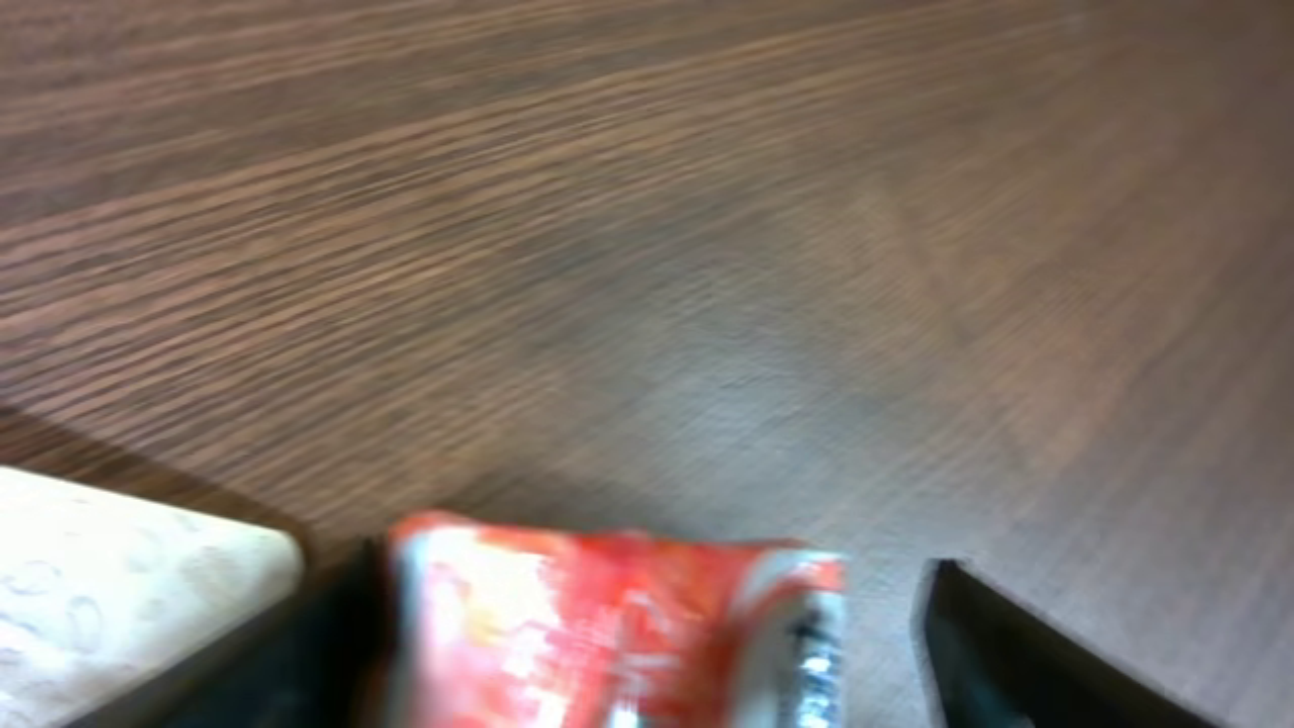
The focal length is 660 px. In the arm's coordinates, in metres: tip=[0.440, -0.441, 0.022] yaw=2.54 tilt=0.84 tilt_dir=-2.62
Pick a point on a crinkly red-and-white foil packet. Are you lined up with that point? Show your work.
Crinkly red-and-white foil packet: pixel (605, 619)
Where the gripper would land if lowered straight down: (641, 597)
Gap right in the picture ≈ -0.006 m
Gap up in the picture ≈ -0.003 m
Picture right, in the arm's axes = (cos(yaw), sin(yaw)) = (cos(2.54), sin(2.54)) = (-0.824, 0.566)
Picture up, in the arm's axes = (-sin(yaw), cos(yaw)) = (-0.566, -0.824)
Move = gap right × picture right + gap up × picture up = -0.006 × (-0.824, 0.566) + (-0.003) × (-0.566, -0.824) = (0.007, -0.001) m
Goal = tip + move = (0.440, -0.441) + (0.007, -0.001) = (0.447, -0.442) m
Distance to move = √(0.007² + (-0.001)²) = 0.007 m
Lined up (within 0.02 m)? 0.007 < 0.02, so yes
